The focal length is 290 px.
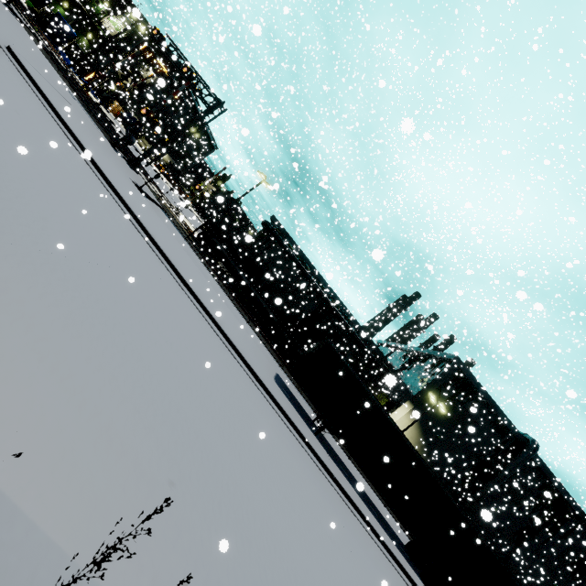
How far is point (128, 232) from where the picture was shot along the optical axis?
11.3 meters

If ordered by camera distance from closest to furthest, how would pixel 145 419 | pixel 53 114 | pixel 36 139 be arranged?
pixel 145 419 < pixel 36 139 < pixel 53 114

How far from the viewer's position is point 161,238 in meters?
14.6

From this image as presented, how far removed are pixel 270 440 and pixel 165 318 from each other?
5.15 m

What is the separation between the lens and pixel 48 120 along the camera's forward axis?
12031 millimetres

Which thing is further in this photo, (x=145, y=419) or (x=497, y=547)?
(x=497, y=547)

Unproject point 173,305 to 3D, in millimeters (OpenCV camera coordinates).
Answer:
(-4126, 427, 10117)

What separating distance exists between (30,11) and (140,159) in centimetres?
4386

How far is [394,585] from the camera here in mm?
10812

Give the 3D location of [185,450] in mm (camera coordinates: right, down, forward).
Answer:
(-1900, 2790, 5176)

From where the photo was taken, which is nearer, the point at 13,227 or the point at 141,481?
the point at 141,481

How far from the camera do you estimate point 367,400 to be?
15367 mm

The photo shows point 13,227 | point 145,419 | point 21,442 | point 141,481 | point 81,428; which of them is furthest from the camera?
point 13,227

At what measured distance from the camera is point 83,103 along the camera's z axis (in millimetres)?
25375

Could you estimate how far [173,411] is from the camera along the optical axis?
5680mm

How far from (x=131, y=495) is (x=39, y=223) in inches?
221

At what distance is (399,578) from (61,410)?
15.4 meters

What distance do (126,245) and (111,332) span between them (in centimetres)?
540

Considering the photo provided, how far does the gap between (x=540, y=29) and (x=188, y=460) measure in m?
10.3

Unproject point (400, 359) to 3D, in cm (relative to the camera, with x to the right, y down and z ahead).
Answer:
(1800, 1111, 4903)

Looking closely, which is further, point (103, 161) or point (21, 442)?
point (103, 161)

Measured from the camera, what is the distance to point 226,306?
18.3 meters

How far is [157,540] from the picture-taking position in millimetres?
3516
